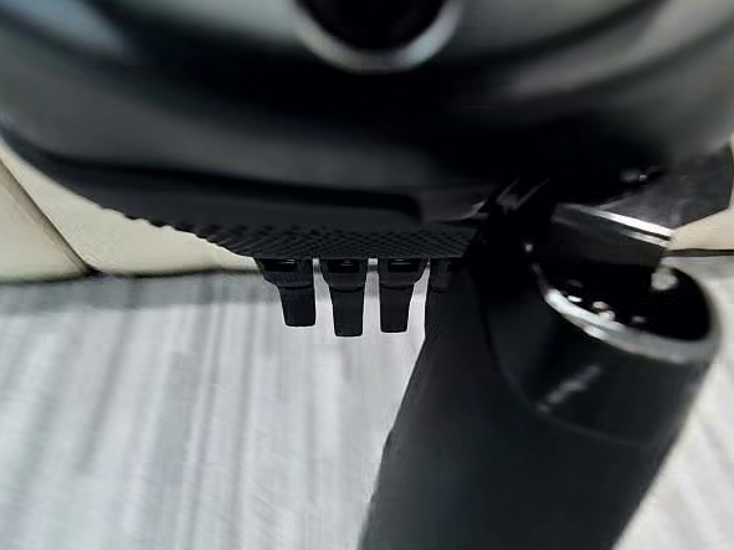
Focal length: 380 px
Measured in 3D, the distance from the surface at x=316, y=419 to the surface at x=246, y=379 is 0.148 metres.
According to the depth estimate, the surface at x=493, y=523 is 0.063 metres from the camera.
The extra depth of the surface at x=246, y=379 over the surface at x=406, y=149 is 0.621 metres.
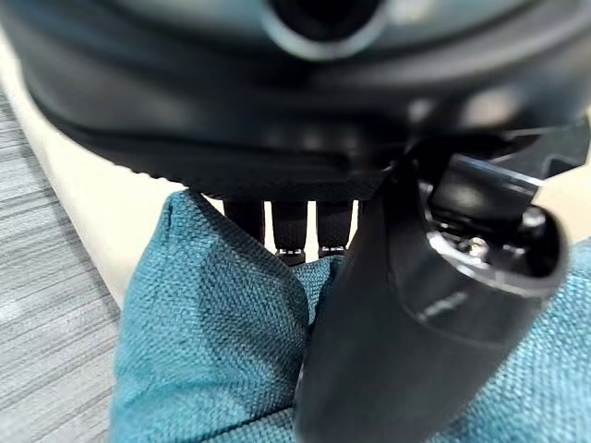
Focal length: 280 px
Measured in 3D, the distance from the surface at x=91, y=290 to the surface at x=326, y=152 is 0.671 metres.
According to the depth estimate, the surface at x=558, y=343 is 0.064 metres from the camera.
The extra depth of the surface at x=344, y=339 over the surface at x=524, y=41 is 0.022 metres.
